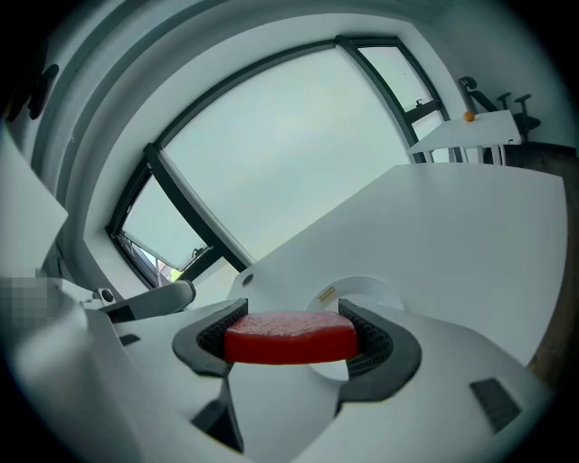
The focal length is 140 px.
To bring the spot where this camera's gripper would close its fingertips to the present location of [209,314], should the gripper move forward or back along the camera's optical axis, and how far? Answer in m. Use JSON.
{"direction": "back", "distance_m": 0.041}

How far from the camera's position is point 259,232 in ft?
2.449

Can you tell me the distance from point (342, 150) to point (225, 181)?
2.008 feet

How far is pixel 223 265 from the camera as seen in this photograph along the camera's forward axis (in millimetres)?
808

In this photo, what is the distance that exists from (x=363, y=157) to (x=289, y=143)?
1.312 feet

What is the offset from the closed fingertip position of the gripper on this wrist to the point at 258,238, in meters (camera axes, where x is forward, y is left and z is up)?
(0.650, 0.172, 0.002)

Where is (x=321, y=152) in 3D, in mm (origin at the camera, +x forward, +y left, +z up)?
(616, -156, 382)

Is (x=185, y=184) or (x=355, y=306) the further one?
(x=185, y=184)

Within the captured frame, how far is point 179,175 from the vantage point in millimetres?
585

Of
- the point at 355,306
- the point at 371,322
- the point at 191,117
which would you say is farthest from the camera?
the point at 191,117

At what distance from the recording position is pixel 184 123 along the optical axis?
48.7 centimetres

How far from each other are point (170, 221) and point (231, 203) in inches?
17.91

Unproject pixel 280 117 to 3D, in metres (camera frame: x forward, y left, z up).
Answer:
(0.548, 0.044, 0.540)

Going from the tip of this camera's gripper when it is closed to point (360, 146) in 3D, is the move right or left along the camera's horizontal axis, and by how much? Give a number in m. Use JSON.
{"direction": "right", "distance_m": 0.380}

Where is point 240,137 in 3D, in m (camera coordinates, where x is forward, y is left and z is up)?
(0.567, 0.241, 0.442)

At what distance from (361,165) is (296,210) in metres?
0.430

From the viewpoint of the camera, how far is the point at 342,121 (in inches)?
22.31

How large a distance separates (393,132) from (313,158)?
21.39 inches

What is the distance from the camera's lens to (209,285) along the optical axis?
2.801 feet

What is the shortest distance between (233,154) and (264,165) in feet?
0.541

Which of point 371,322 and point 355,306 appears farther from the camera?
point 355,306

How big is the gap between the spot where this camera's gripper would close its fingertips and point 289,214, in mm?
622

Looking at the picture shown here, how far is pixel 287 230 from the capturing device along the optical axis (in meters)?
0.744

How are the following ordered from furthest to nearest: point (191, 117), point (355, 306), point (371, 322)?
point (191, 117) → point (355, 306) → point (371, 322)

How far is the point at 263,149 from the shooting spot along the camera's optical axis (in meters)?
0.596

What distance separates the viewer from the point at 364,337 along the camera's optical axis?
0.062 meters

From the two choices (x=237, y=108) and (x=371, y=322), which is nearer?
(x=371, y=322)
